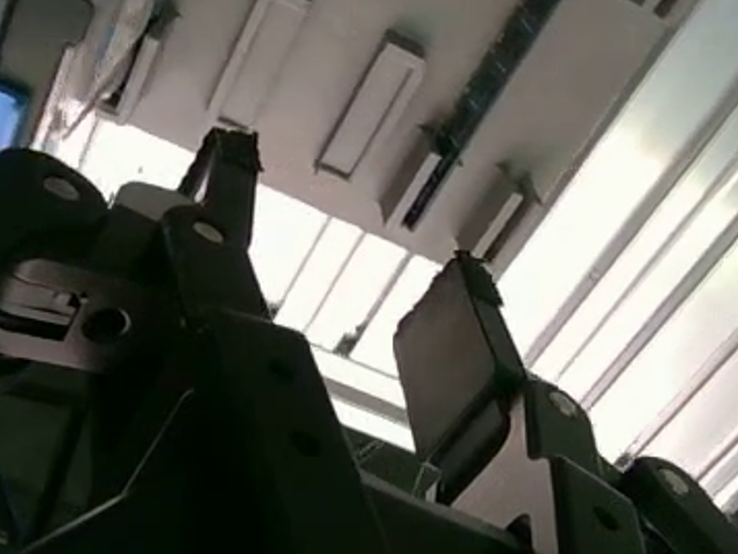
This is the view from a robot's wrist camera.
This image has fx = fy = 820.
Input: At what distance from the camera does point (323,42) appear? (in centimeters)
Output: roughly 29.9 cm
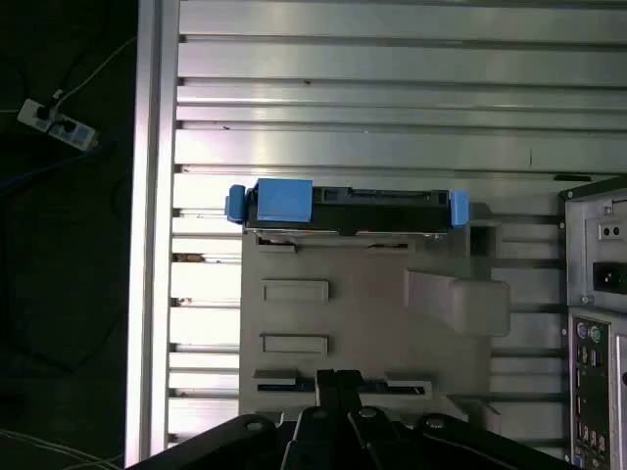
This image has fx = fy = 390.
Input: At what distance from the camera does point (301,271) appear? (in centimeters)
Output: roughly 33.4 cm
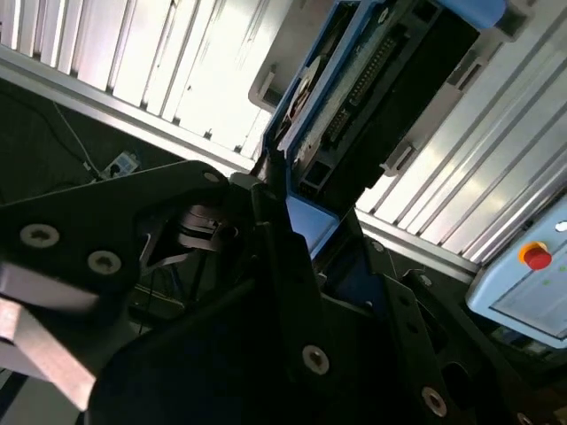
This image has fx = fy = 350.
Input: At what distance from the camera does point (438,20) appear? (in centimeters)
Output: roughly 9.0 cm
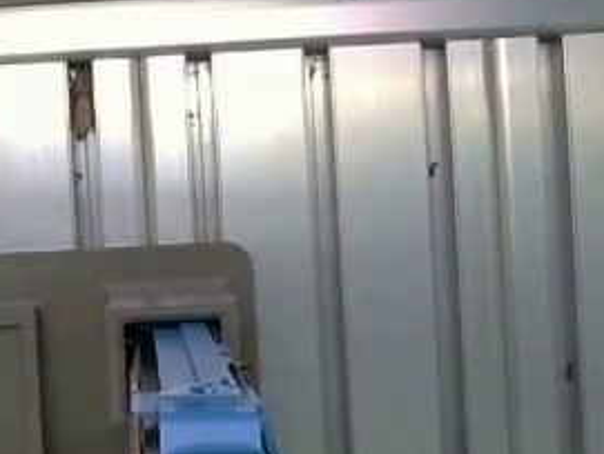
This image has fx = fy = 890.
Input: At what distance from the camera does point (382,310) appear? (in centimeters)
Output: roughly 30.9 cm
